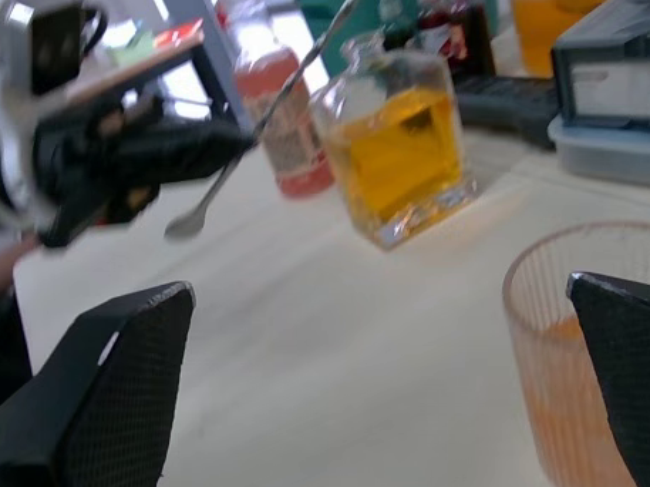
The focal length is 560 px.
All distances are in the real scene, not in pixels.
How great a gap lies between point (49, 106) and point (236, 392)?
18.9 cm

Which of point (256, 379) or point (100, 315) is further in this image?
point (256, 379)

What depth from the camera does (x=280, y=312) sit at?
1.281ft

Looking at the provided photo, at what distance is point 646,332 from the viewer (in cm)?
7.8

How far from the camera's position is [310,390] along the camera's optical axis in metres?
0.316

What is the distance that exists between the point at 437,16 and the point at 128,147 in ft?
1.373

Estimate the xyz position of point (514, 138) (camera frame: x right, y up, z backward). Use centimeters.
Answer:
(16.5, 9.1, -48.6)

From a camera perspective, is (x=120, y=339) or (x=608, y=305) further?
(x=608, y=305)

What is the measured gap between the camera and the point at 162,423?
8.3 cm

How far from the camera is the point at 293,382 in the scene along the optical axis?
32.7cm

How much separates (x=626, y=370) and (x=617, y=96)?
0.340 metres

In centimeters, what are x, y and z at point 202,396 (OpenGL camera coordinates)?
(-7.5, -9.4, -34.1)

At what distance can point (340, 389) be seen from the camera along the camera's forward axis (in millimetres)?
310

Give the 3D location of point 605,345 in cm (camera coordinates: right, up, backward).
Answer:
(4.7, -1.7, -9.1)

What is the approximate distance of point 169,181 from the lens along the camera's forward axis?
0.282 meters

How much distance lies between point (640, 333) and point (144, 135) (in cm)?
24.2

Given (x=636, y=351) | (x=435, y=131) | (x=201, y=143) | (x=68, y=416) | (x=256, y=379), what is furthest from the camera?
(x=435, y=131)

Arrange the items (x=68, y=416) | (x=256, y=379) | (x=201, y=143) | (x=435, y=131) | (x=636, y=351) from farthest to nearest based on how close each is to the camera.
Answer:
1. (x=435, y=131)
2. (x=256, y=379)
3. (x=201, y=143)
4. (x=636, y=351)
5. (x=68, y=416)

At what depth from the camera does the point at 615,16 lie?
38.5 centimetres

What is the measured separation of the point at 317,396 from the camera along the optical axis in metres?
0.311

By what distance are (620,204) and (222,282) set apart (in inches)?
11.63

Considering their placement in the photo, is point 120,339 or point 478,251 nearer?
point 120,339

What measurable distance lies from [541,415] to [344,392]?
0.127 meters
